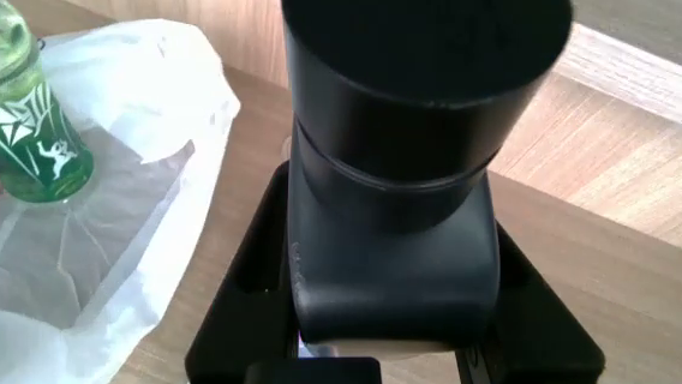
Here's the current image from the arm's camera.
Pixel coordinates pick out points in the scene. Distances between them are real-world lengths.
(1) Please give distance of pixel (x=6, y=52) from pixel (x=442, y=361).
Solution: My estimate is 0.41 m.
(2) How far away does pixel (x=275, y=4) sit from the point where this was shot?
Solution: I'd estimate 0.33 m.
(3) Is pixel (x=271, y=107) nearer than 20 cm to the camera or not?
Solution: no
